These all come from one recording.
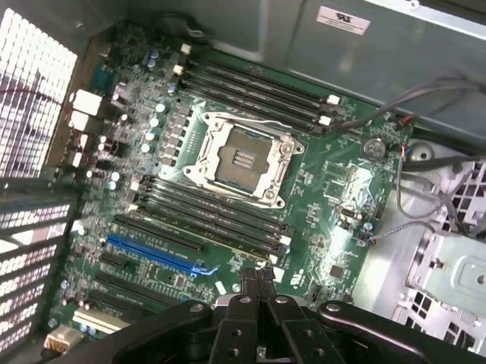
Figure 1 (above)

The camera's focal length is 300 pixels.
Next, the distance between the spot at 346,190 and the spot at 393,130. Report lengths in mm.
about 73 mm

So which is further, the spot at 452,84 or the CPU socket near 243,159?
the CPU socket near 243,159

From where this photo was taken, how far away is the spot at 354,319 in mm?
about 95 mm

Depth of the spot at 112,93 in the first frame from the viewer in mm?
about 295 mm

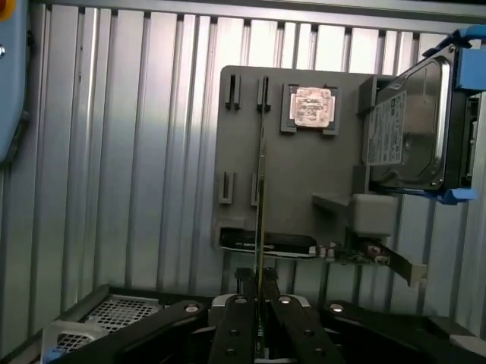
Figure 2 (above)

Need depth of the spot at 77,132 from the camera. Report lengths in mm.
about 358 mm

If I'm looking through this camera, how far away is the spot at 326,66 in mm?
about 349 mm

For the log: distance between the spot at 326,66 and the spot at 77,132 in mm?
about 307 mm

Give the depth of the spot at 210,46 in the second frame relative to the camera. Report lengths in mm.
about 355 mm

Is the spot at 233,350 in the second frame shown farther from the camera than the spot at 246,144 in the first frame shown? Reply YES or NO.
NO

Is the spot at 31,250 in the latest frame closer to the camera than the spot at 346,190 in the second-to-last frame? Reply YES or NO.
NO

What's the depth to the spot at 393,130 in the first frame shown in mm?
about 286 mm

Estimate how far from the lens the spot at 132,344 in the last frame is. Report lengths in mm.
about 79 mm

